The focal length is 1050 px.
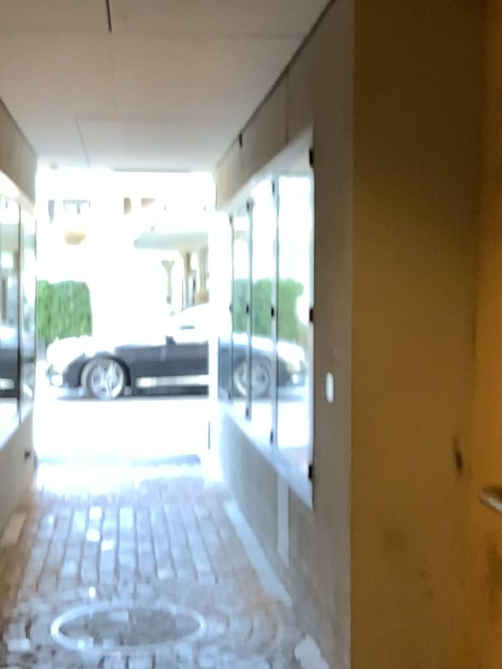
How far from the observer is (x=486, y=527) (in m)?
3.51

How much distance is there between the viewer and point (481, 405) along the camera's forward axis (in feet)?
12.0

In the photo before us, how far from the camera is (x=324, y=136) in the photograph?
13.7 feet

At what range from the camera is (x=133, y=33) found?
4331mm

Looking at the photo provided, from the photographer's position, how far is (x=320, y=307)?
4276mm

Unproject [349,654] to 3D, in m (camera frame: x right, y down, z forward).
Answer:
(0.36, 1.16, 3.86)

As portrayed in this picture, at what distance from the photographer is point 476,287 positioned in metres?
3.72

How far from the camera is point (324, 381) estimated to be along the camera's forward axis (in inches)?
167

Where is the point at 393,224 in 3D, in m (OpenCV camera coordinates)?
(0.51, -0.39, 3.73)

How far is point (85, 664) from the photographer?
4.12 meters

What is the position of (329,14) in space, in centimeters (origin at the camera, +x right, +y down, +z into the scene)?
(30, -122, 395)

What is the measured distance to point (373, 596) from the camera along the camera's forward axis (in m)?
3.81
